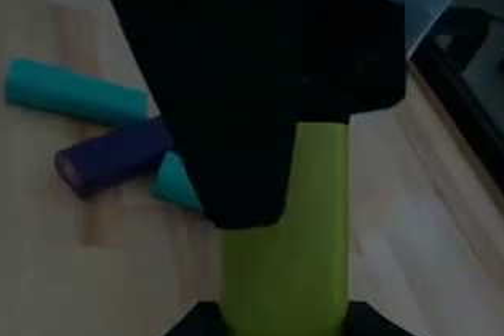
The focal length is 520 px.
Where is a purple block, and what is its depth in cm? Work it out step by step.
Location: (120, 154)
Edge pixels: (106, 135), (124, 180)
Span in pixels = sqrt((124 - 106)**2 + (180 - 135)**2) = 48 px
True span ~ 2.5 cm
Depth = focal length * true span / span in pixels = 520 * 2.5 / 48 = 27.1 cm
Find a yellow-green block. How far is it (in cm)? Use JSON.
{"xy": [284, 260], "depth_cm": 9.5}
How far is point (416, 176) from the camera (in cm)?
36.8
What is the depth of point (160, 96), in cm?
8.0
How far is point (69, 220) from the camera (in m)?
0.25
